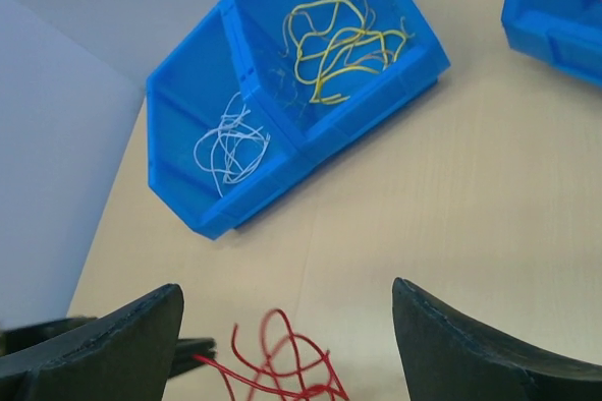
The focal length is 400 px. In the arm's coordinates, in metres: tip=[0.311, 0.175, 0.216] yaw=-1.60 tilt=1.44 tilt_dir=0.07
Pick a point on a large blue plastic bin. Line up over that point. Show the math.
Large blue plastic bin: pixel (557, 27)
Going straight down, the gripper lands at: (461, 376)
Offset right in the image ≈ 0.130 m
Offset up in the image ≈ 0.197 m
Image right, in the arm's axes = (cos(yaw), sin(yaw)) = (cos(-1.60), sin(-1.60)) = (-0.029, -1.000)
Image up, in the arm's axes = (-sin(yaw), cos(yaw)) = (1.000, -0.029)
Move = offset right × image right + offset up × image up = 0.130 × (-0.029, -1.000) + 0.197 × (1.000, -0.029) = (0.193, -0.136) m
Goal = tip + move = (0.311, 0.175) + (0.193, -0.136) = (0.504, 0.039) m
Distance to move = √(0.193² + (-0.136)²) = 0.236 m
Already lined up (within 0.02 m)? 0.236 ≥ 0.02, so no
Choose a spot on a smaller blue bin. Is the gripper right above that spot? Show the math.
Smaller blue bin: pixel (315, 129)
Going straight down, the gripper lands at: (461, 376)
Offset right in the image ≈ -0.067 m
Offset up in the image ≈ 0.223 m
Image right, in the arm's axes = (cos(yaw), sin(yaw)) = (cos(-1.60), sin(-1.60)) = (-0.029, -1.000)
Image up, in the arm's axes = (-sin(yaw), cos(yaw)) = (1.000, -0.029)
Move = offset right × image right + offset up × image up = -0.067 × (-0.029, -1.000) + 0.223 × (1.000, -0.029) = (0.225, 0.061) m
Goal = tip + move = (0.311, 0.175) + (0.225, 0.061) = (0.536, 0.236) m
Distance to move = √(0.225² + 0.061²) = 0.233 m
Lined up (within 0.02 m)? 0.233 ≥ 0.02, so no
